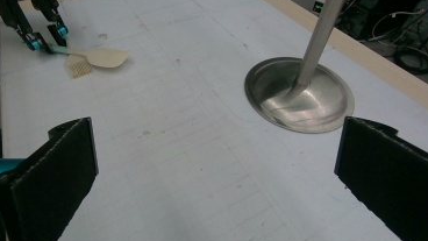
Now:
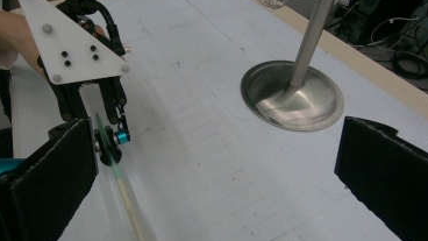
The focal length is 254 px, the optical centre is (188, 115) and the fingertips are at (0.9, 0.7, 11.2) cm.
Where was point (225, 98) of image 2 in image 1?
[228, 98]
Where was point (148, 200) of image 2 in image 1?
[150, 209]
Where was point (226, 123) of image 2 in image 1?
[229, 125]
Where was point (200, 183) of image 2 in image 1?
[204, 190]
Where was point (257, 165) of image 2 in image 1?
[264, 171]
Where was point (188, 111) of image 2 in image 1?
[190, 112]
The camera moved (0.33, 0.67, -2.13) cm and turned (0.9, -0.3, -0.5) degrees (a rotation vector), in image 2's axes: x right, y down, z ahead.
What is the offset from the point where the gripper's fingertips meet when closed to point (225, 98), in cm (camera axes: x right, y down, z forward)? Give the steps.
Same point in image 1: (228, 98)
Lens distortion: small
Corrected for the turn = (228, 98) rotated by (-0.9, 0.3, 0.5) degrees = (229, 102)
Parallax in x = 229 - 225 = 4 px, too small to triangulate
Depth ≈ 37.1 cm
Right of the camera ≈ 5.3 cm
Down from the camera ≈ -2.6 cm
From the fingertips = (right, down, depth) - fingertips = (5.3, -2.6, 37.1) - (0.9, 0.7, 11.2) = (4.4, -3.3, 25.9) cm
Between the fingers? no
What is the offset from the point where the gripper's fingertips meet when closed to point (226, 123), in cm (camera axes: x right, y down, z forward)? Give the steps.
Same point in image 1: (229, 125)
Lens distortion: small
Corrected for the turn = (229, 125) rotated by (-0.9, 0.3, 0.5) degrees = (230, 129)
Parallax in y = 129 - 123 = 6 px, too small to triangulate
Depth ≈ 34.0 cm
Right of the camera = (x - centre x) × depth / focal length = (226 - 188) × 34.0 / 254 = 5.1 cm
Down from the camera = (y - centre y) × depth / focal length = (123 - 115) × 34.0 / 254 = 1.1 cm
From the fingertips = (right, down, depth) - fingertips = (5.1, 1.1, 34.0) - (0.9, 0.7, 11.2) = (4.2, 0.4, 22.8) cm
Between the fingers? no
